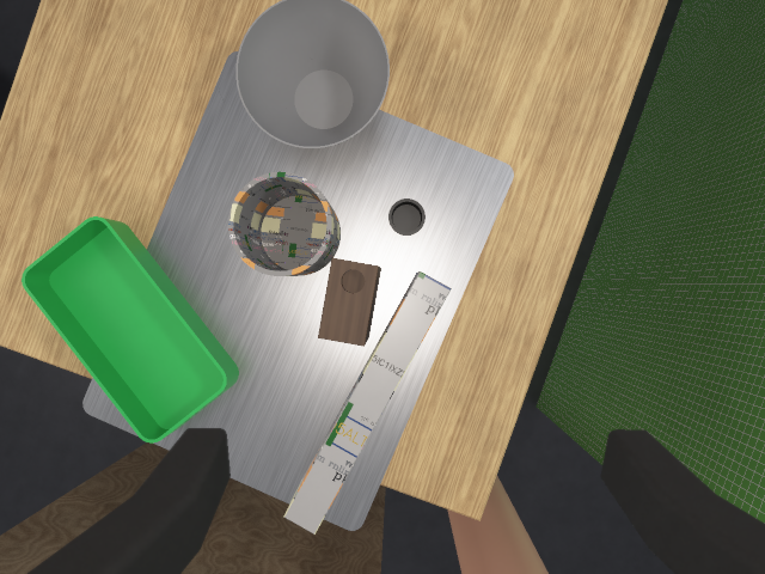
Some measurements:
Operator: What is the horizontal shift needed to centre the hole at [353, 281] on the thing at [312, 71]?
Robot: 17.0 centimetres
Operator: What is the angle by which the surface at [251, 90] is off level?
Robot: 66 degrees
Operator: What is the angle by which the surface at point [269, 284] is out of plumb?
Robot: 90 degrees
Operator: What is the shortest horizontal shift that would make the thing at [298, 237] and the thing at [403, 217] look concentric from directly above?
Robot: 10.1 centimetres
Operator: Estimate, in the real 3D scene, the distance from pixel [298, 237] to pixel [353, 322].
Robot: 11.4 centimetres
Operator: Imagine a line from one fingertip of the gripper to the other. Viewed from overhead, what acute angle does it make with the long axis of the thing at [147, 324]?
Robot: 51 degrees
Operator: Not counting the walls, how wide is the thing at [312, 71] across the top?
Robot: 12.0 centimetres
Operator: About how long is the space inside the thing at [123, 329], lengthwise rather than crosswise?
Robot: 18.7 centimetres
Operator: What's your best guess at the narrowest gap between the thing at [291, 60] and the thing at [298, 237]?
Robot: 2.3 centimetres
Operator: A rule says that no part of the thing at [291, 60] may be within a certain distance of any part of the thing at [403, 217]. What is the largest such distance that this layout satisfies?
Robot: 7.0 centimetres
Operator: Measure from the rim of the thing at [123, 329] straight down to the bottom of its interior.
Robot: 3.0 centimetres
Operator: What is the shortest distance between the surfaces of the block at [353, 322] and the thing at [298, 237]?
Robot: 0.7 centimetres
